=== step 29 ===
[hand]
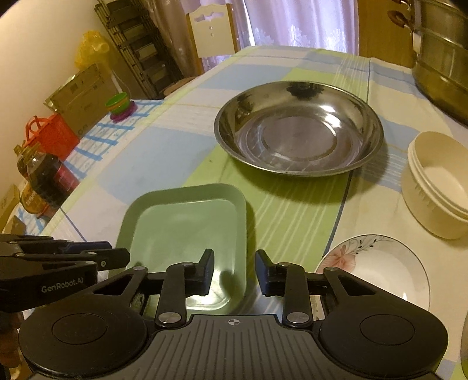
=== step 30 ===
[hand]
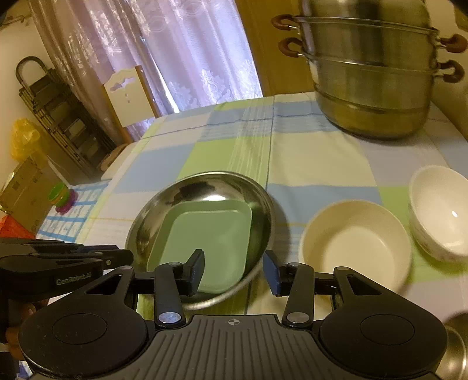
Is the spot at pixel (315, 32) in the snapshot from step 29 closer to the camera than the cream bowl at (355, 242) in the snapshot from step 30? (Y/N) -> N
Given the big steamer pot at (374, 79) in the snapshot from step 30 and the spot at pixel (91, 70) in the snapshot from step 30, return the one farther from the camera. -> The spot at pixel (91, 70) in the snapshot from step 30
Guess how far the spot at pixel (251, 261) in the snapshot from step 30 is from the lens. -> 24.4 centimetres
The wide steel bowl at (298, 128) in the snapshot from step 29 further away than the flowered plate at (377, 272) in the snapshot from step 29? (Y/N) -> Y
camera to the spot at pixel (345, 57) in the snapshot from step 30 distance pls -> 25.3 centimetres
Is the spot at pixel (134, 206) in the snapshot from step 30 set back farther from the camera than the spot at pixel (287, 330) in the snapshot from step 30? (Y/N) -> Y
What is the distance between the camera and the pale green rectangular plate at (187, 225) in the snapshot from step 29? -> 22.4 centimetres
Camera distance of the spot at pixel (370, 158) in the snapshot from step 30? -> 31.4 centimetres
